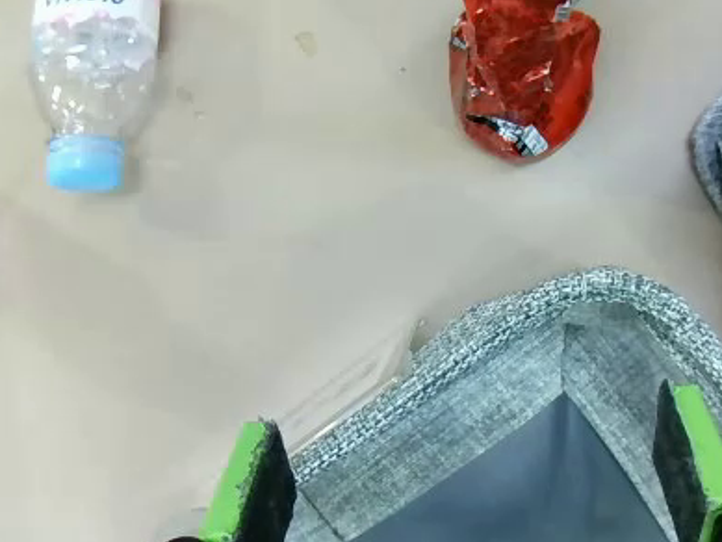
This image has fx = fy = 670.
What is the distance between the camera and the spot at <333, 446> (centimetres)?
~17.3 centimeters
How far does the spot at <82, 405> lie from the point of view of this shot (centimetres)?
~28.5 centimeters
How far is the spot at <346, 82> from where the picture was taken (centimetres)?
~26.2 centimeters
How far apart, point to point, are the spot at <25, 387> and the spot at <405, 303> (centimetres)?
~18.8 centimeters
